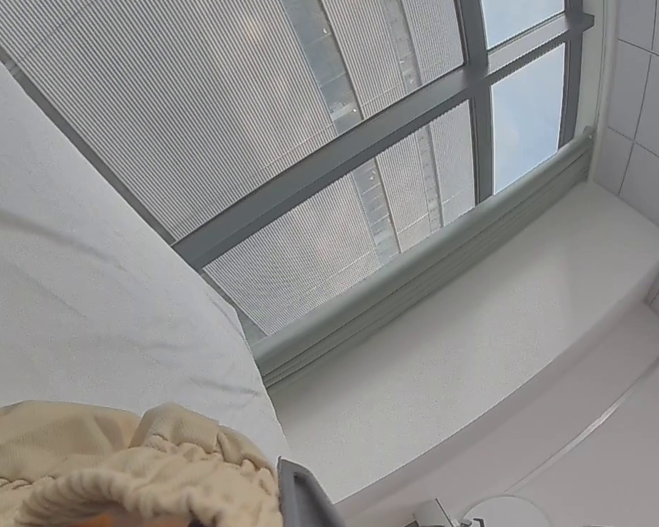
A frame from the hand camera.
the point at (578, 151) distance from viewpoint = 2.27 m
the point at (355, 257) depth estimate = 1.98 m
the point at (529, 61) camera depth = 1.68 m
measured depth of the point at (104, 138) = 1.09 m
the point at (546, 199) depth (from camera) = 2.37 m
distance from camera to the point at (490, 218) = 2.15 m
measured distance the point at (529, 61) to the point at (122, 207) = 2.00 m
